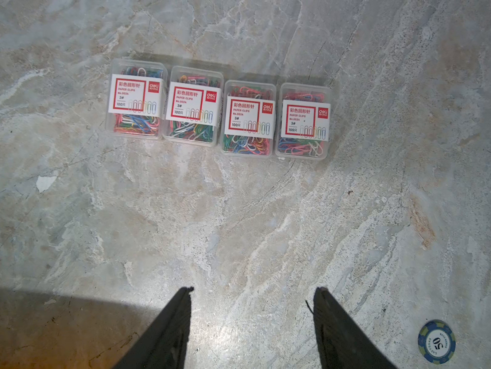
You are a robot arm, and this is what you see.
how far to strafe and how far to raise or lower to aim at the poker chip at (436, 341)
Right by 20.2 cm, down by 15.5 cm

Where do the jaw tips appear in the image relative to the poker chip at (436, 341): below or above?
Above

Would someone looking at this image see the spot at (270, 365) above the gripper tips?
No

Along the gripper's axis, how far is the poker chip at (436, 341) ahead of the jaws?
~6.7 cm

